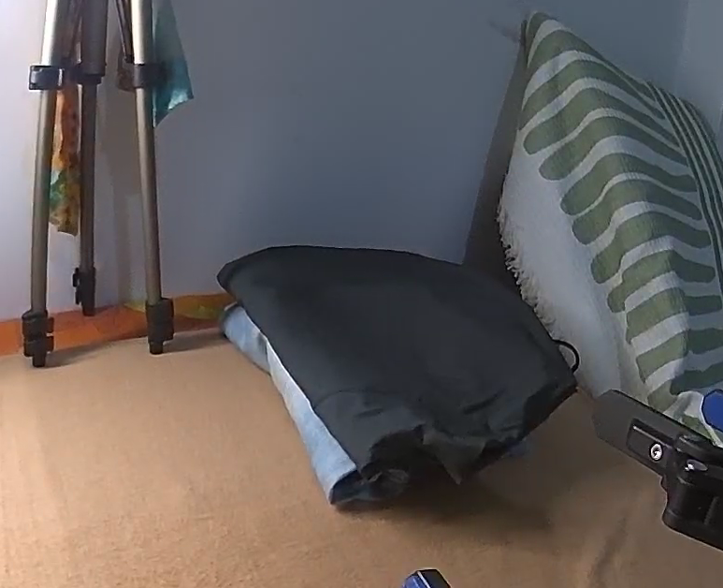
### Determine whether the tripod at (96,80) is located at a distance greater than 9.9 in from the camera.
(A) No (B) Yes
B

### Distance of the tan blanket at (115,548) from the lens?
(A) 40.7 in (B) 6.0 in (C) 11.4 in (D) 21.5 in
C

### Estimate depth: pixel (441,303).
(A) 3.2 in (B) 20.7 in (C) 6.0 in (D) 11.1 in
B

### Less than 40 in between the lens and the blue garment at (311,417)?
(A) Yes (B) No
A

### how far between the tripod at (96,80) and pixel (681,565)
(A) 15.2 in (B) 24.4 in
B

### Farther one, pixel (511,142) or pixel (681,565)?
(A) pixel (511,142) (B) pixel (681,565)
A

